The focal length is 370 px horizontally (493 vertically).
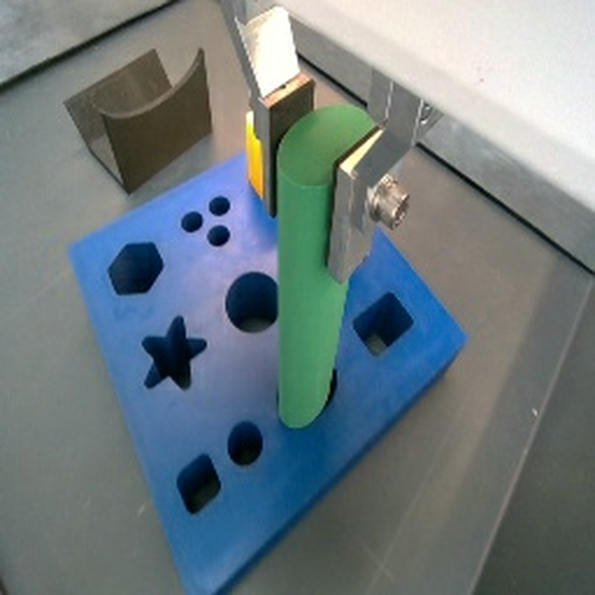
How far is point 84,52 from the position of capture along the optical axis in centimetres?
50.3

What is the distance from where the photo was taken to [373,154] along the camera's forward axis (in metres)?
0.107

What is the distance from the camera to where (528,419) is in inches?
11.87

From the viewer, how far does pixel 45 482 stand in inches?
10.42

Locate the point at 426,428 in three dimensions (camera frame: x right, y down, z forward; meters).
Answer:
(0.110, 0.079, 0.295)

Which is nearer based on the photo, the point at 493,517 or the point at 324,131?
the point at 324,131

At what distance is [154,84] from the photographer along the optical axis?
0.451 m

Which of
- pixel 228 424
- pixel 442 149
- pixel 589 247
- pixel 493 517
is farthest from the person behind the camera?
pixel 442 149

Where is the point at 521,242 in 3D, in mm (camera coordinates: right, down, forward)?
(247, -46, 385)

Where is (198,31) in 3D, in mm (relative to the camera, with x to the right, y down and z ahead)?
(-137, -301, 539)

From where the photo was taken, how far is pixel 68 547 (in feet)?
0.813

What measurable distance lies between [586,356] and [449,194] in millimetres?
181

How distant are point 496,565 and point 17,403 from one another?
0.369 m

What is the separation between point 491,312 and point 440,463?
0.131 m

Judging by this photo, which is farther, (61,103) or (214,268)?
(61,103)

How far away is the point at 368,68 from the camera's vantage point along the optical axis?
469mm

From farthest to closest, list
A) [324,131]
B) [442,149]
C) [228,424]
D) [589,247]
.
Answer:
[442,149]
[589,247]
[228,424]
[324,131]

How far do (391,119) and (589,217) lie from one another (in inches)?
15.27

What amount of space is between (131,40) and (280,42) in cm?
50.4

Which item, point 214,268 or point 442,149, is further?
point 442,149

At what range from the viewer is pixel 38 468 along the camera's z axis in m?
0.269

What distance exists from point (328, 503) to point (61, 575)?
0.185 meters

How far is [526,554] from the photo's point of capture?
0.232 meters
